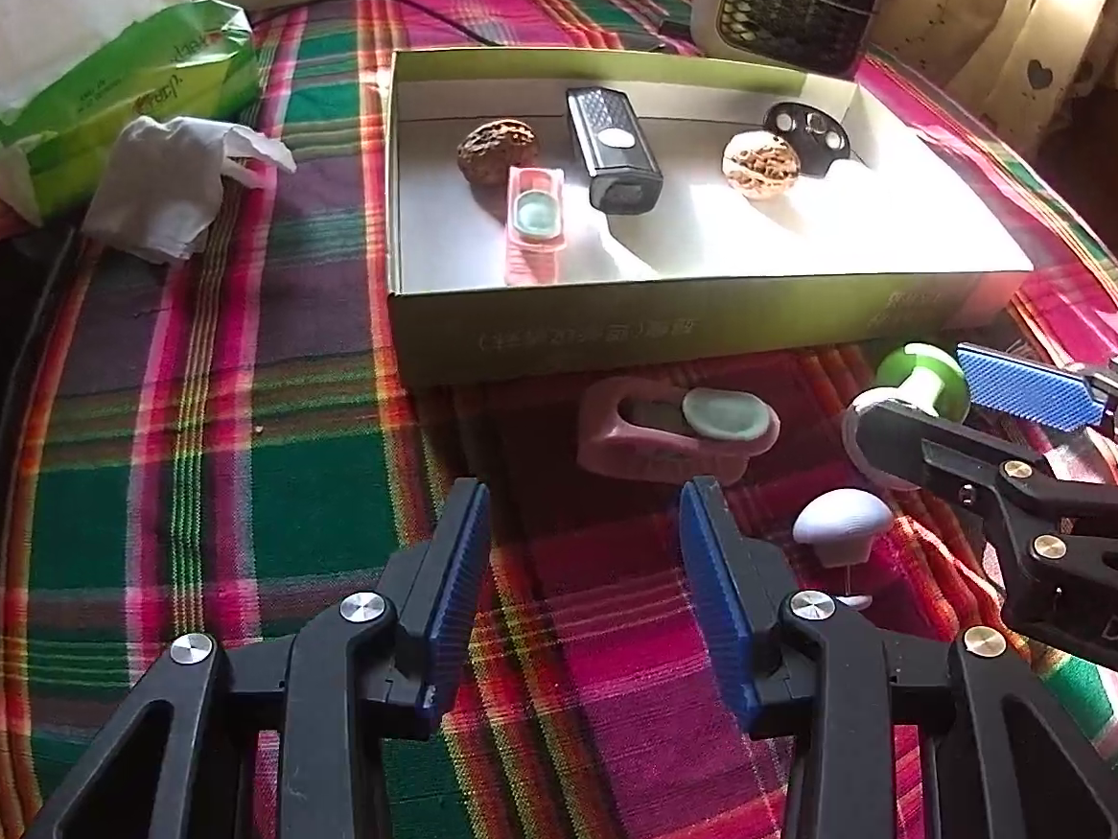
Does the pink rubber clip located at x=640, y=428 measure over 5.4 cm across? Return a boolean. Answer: False
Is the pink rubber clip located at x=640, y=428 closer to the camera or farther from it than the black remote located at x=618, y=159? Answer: Closer.
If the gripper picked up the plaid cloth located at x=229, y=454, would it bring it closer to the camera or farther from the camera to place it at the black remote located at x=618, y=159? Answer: Farther.
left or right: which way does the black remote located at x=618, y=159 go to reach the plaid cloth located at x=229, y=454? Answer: Left.
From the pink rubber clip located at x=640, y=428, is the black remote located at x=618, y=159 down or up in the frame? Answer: Up.
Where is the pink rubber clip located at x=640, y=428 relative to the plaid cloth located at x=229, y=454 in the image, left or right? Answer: Right.
